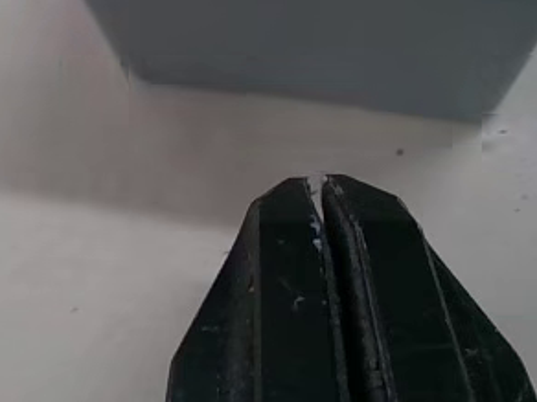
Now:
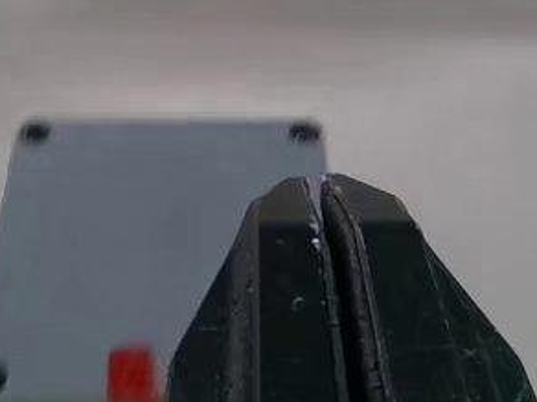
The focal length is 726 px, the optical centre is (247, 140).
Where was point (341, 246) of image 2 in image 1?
on the gripper
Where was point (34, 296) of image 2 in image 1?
out of view
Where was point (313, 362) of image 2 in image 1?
on the gripper
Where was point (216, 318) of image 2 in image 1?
on the gripper
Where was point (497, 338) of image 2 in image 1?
on the gripper
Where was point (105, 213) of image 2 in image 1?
out of view
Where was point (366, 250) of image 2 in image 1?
on the gripper
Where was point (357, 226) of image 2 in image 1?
on the gripper
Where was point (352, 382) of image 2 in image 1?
on the gripper
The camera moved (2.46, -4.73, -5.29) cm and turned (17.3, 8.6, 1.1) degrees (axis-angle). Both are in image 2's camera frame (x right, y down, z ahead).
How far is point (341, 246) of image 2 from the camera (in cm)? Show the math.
Same point in image 1: it moves with the camera, so can't triangulate
Depth by eye: about 7.5 cm
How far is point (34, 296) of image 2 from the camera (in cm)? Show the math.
Same point in image 1: out of view, so can't triangulate
Depth by eye: about 14.9 cm
